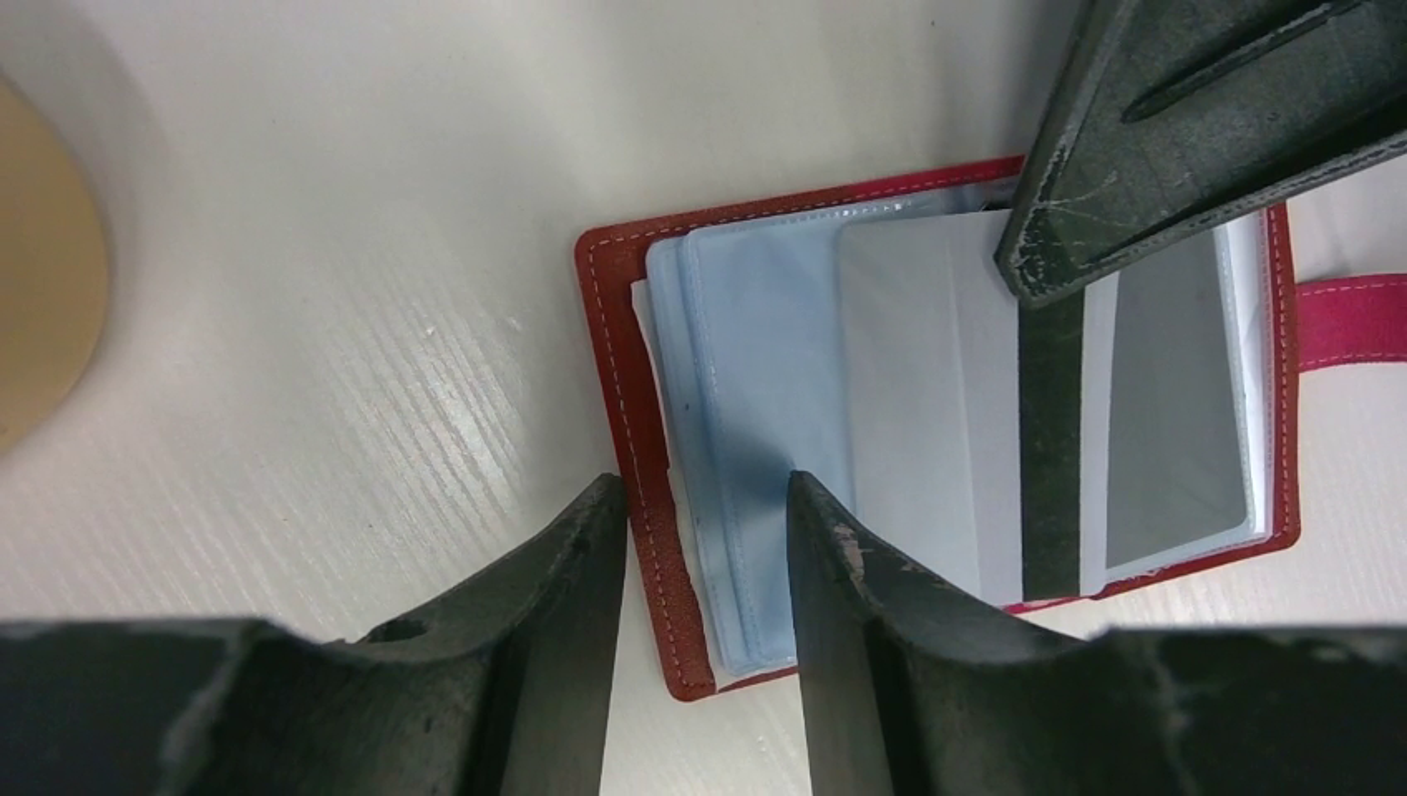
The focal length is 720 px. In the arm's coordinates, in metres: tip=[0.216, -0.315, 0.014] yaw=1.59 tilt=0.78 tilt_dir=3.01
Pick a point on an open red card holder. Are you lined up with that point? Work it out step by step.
Open red card holder: at (623, 382)
Spot straight below the gripper: (705, 490)
Offset right in the image ≈ -0.017 m
Offset up in the image ≈ 0.022 m
Image right, in the arm's axes = (cos(yaw), sin(yaw)) = (cos(1.59), sin(1.59)) = (-0.019, 1.000)
Image up, in the arm's axes = (-sin(yaw), cos(yaw)) = (-1.000, -0.019)
Move = offset right * image right + offset up * image up = -0.017 * (-0.019, 1.000) + 0.022 * (-1.000, -0.019) = (-0.022, -0.017) m
Goal = tip + move = (0.216, -0.315) + (-0.022, -0.017) = (0.194, -0.332) m
Distance to move = sqrt((-0.022)^2 + (-0.017)^2) = 0.028 m
Lined up (within 0.02 m)? 0.028 >= 0.02, so no
